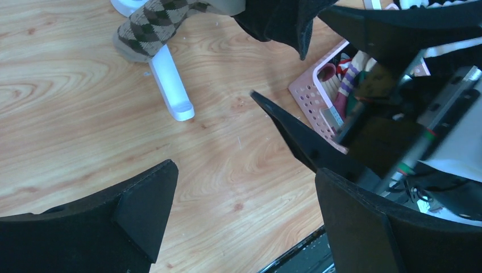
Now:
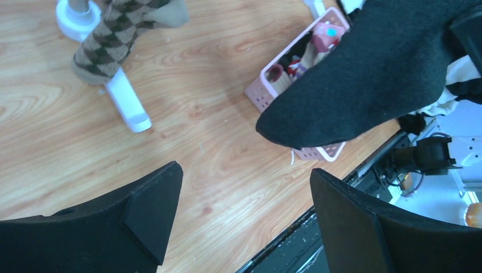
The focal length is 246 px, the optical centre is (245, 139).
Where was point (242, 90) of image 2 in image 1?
[286, 85]
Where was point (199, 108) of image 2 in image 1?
[241, 100]
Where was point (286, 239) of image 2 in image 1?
[311, 243]
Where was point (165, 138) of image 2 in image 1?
[205, 129]
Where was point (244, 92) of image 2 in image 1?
[288, 88]
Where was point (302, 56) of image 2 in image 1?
[353, 55]
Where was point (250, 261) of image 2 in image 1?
[274, 261]
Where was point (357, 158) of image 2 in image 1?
hidden
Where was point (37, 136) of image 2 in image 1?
[81, 114]
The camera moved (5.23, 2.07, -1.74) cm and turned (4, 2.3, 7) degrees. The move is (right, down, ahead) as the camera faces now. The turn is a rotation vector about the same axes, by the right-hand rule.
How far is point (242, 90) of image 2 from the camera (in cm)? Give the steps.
Match in image 1: (286, 85)
Lens distortion: small
Without the rotation = (286, 85) rotated by (-4, -2.3, -7) degrees = (270, 99)
Parallax in x = 270 − 242 = 28 px
Pixels from centre = 270 − 245 = 25 px
Depth = (focal length × move right − pixels from centre × move ahead) / parallax = (246 × 5.23 − 25 × (-1.74)) / 28 = (1286.58 − (-43.5)) / 28 = 1330.08 / 28 = 47.5 cm
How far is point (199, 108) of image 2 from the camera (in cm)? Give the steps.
Match in image 1: (241, 100)
Lens distortion: small
Without the rotation = (241, 100) rotated by (-4, -2.3, -7) degrees = (228, 119)
Parallax in x = 228 − 199 = 29 px
Pixels from centre = 228 − 245 = -17 px
Depth = (focal length × move right − pixels from centre × move ahead) / parallax = (246 × 5.23 − (-17) × (-1.74)) / 29 = (1286.58 − 29.58) / 29 = 1257 / 29 = 43.3 cm
